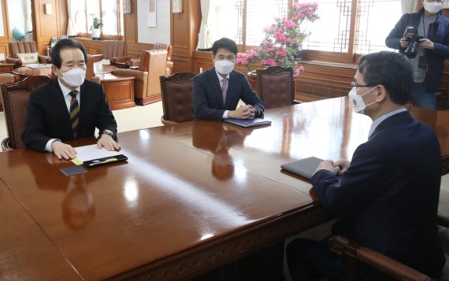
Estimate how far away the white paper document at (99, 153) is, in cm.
190.2
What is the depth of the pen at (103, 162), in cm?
176.3
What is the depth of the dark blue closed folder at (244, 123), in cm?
258.8
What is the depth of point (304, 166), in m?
1.75
